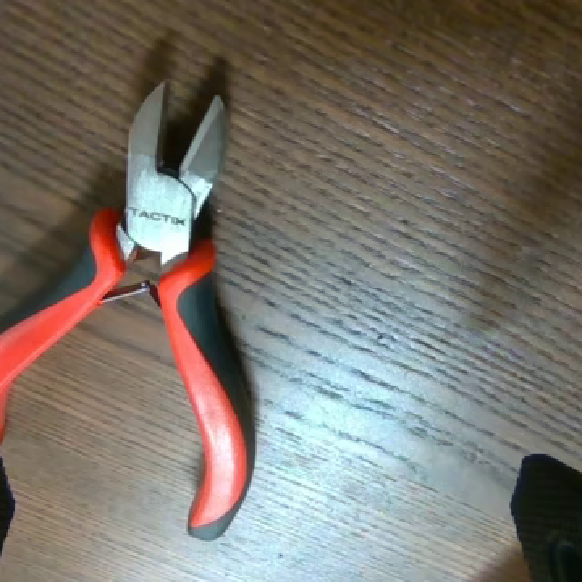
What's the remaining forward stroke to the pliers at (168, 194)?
2.0 cm
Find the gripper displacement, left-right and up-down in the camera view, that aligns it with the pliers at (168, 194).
1.6 cm to the left, 4.8 cm up
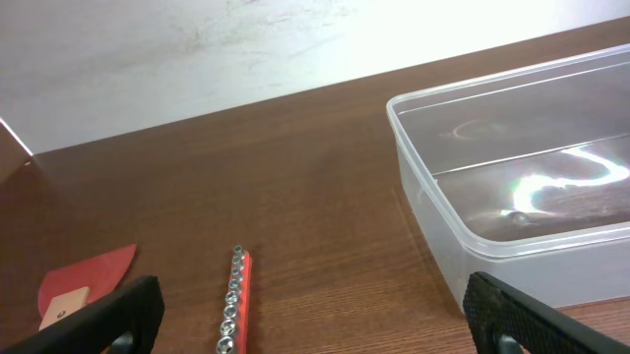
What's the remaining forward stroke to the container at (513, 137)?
24.0 cm
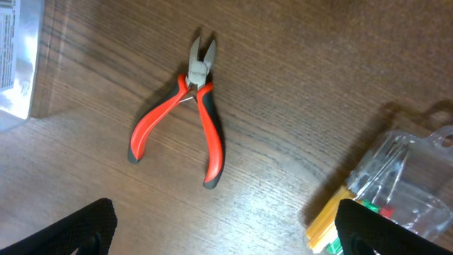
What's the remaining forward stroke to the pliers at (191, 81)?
8.0 cm
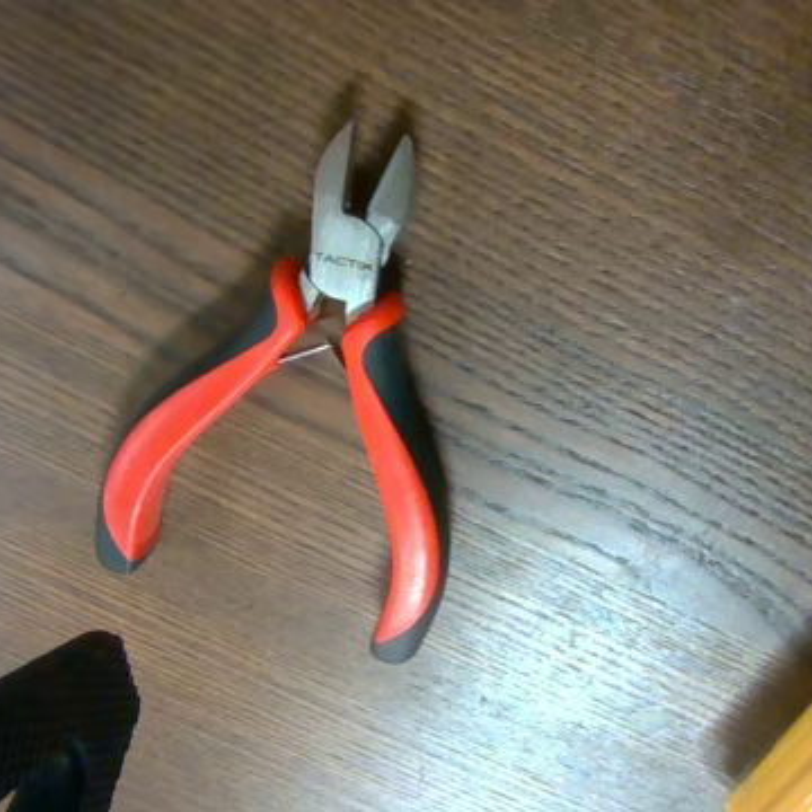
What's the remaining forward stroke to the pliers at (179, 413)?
5.5 cm
